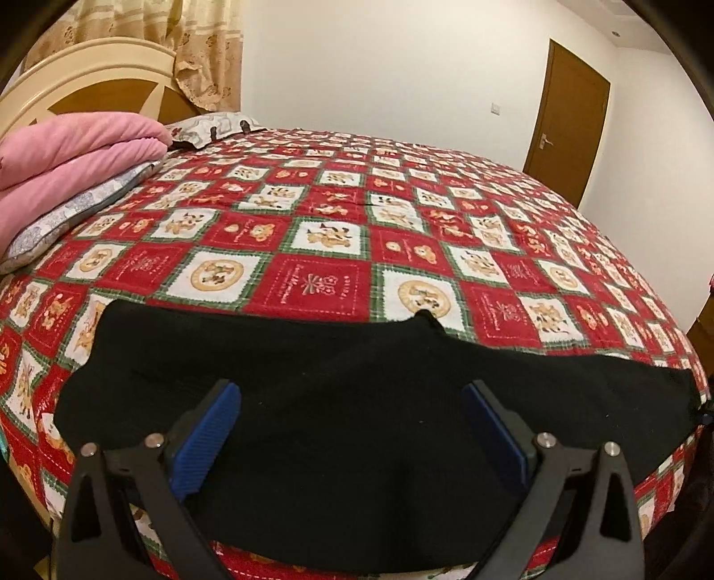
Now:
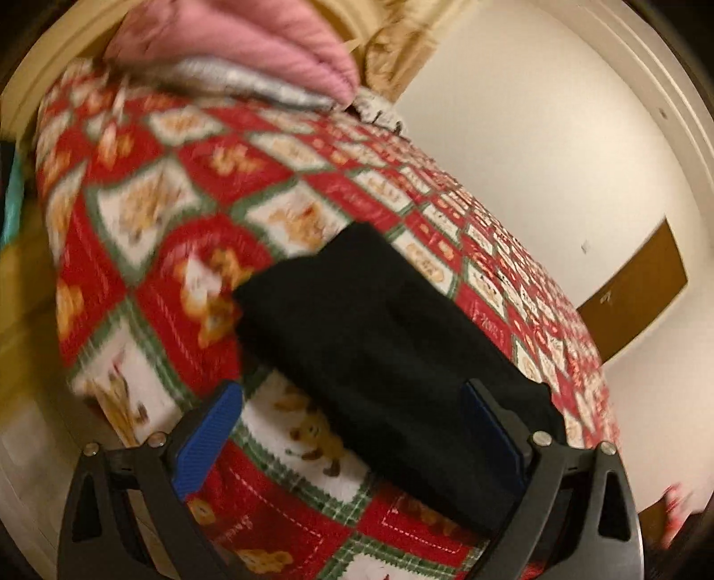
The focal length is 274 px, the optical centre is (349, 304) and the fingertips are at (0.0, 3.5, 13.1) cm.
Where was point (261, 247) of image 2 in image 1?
[73, 375]
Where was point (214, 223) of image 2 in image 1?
[51, 375]
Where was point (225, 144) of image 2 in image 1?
[49, 300]
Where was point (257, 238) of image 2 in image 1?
[71, 368]
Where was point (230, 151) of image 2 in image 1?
[52, 303]
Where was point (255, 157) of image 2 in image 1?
[66, 295]
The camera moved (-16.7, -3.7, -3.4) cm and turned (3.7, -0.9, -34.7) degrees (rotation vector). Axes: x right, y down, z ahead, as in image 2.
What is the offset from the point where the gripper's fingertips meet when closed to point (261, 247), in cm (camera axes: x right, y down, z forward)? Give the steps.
Same point in image 1: (73, 375)
Lens distortion: too large to triangulate
Depth by eye ≈ 16.9 cm
Right of the camera ≈ -5.7 cm
Down from the camera ≈ -3.7 cm
From the fingertips = (right, down, depth) - fingertips = (-5.7, -3.7, 16.9) - (0.0, 3.5, 13.1) = (-5.7, -7.2, 3.8) cm
Between the fingers? no
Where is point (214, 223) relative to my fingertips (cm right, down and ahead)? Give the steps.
Same point in image 1: (51, 375)
Lens distortion: too large to triangulate
Depth by eye ≈ 15.8 cm
Right of the camera ≈ -8.8 cm
Down from the camera ≈ -5.3 cm
From the fingertips = (right, down, depth) - fingertips = (-8.8, -5.3, 15.8) - (0.0, 3.5, 13.1) = (-8.8, -8.8, 2.7) cm
Between the fingers? no
